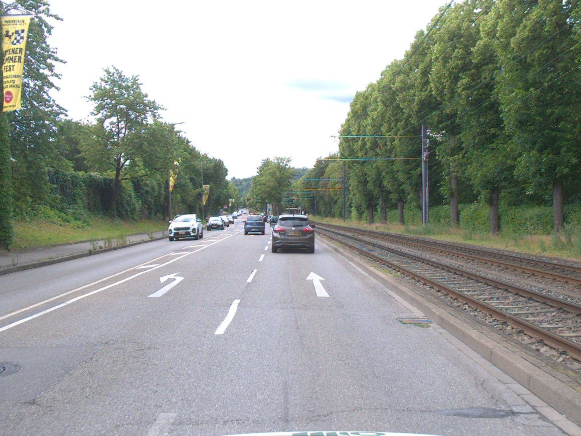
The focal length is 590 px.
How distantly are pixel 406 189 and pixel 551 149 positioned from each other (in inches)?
966

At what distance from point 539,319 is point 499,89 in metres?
20.4

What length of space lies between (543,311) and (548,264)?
944cm

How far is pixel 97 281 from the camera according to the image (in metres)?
14.2

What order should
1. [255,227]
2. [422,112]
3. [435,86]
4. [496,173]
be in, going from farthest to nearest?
[255,227] > [422,112] > [435,86] > [496,173]

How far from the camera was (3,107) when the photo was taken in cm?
2185

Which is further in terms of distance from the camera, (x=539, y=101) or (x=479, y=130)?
(x=479, y=130)

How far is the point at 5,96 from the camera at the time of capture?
74.0 feet

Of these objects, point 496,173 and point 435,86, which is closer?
point 496,173

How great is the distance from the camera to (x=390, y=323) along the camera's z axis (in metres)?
8.42

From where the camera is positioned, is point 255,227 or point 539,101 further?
point 255,227

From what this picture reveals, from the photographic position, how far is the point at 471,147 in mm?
35120

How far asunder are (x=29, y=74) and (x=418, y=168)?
32.8 m

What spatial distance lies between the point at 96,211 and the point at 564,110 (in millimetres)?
35935

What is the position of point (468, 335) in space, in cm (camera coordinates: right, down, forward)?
(222, 140, 725)

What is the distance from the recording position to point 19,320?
29.4 ft

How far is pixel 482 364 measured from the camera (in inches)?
243

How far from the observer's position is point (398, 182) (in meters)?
57.4

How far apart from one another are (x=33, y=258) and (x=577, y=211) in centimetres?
2297

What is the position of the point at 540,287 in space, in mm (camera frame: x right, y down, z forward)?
(5653, 1497, 13081)

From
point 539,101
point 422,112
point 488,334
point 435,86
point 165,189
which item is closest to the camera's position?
point 488,334

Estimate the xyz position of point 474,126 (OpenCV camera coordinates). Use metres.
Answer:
(10.92, -5.13, 34.40)

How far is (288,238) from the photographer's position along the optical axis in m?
23.1
